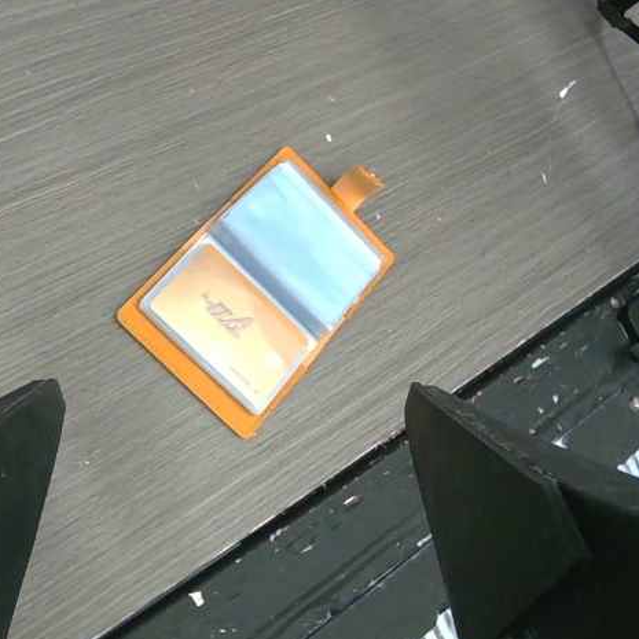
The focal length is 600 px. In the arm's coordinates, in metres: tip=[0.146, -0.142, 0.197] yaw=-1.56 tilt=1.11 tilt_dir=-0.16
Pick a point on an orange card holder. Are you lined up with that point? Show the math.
Orange card holder: at (232, 315)
Where the gripper would land if it went straight down: (124, 420)
Offset right in the image ≈ 0.059 m
Offset up in the image ≈ 0.060 m
Image right, in the arm's axes = (cos(yaw), sin(yaw)) = (cos(-1.56), sin(-1.56)) = (0.011, -1.000)
Image up, in the arm's axes = (-sin(yaw), cos(yaw)) = (1.000, 0.011)
Move = offset right × image right + offset up × image up = 0.059 × (0.011, -1.000) + 0.060 × (1.000, 0.011) = (0.061, -0.058) m
Target = tip + move = (0.146, -0.142) + (0.061, -0.058) = (0.207, -0.200) m
Distance to move = √(0.061² + (-0.058)²) = 0.084 m
Lined up (within 0.02 m)? 0.084 ≥ 0.02, so no
